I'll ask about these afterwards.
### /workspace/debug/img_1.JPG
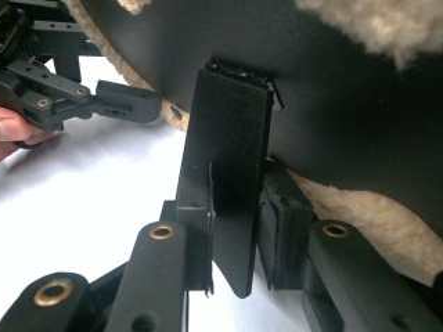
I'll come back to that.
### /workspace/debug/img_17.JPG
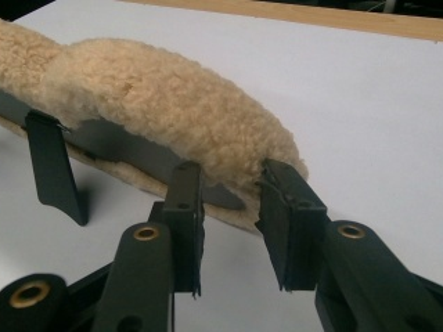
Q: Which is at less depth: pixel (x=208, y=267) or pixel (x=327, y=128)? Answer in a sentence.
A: Looking at pixel (x=208, y=267) and pixel (x=327, y=128), what sits nearer the lens is pixel (x=208, y=267).
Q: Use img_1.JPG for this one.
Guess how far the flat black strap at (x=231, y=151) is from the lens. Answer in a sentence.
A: From where the picture was taken, the flat black strap at (x=231, y=151) is about 9.0 cm away.
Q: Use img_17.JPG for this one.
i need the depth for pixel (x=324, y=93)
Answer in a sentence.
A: Pixel (x=324, y=93) lies at roughly 27.5 cm from the camera.
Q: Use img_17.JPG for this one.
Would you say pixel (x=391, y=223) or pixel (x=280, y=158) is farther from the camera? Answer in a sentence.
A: Of pixel (x=391, y=223) and pixel (x=280, y=158), the more remote from the camera is pixel (x=391, y=223).
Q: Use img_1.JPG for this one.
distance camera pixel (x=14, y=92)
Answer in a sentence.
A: The distance from the camera to pixel (x=14, y=92) comes out to 16.0 cm.
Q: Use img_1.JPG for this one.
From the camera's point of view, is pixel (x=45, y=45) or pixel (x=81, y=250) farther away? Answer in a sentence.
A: Of the two, pixel (x=81, y=250) and pixel (x=45, y=45), the farther is pixel (x=45, y=45).
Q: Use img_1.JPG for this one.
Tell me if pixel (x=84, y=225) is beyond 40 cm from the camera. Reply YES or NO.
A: NO.
